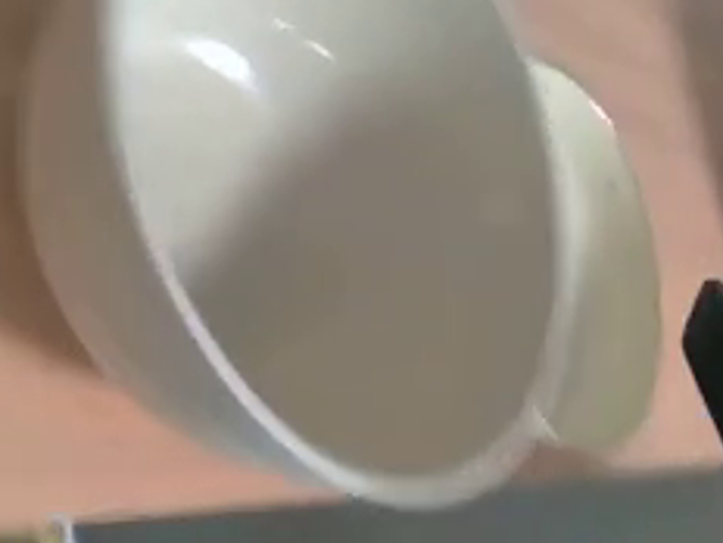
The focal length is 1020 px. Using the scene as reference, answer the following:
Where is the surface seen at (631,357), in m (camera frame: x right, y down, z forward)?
(0.106, 0.035, 0.417)

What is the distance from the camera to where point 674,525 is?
624 mm

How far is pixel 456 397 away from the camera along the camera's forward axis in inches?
9.56

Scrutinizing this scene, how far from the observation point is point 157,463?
0.228 meters

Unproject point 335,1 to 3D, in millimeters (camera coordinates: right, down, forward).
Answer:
(-8, -67, 261)

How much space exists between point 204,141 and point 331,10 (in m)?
0.046

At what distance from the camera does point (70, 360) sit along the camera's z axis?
0.701 feet

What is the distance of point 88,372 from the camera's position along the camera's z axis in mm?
217

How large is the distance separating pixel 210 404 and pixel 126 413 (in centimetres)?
5.3

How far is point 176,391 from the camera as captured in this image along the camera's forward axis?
18.2cm

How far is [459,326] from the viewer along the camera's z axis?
0.853 feet

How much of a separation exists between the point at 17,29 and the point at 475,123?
0.388ft

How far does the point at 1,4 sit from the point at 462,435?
0.461 ft

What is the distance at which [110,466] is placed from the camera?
21.7cm

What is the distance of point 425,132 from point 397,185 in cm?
1.6

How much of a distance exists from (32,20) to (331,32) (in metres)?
0.077

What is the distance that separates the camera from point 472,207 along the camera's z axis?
27.4 centimetres

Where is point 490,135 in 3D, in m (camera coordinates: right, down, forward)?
(0.033, -0.035, 0.274)
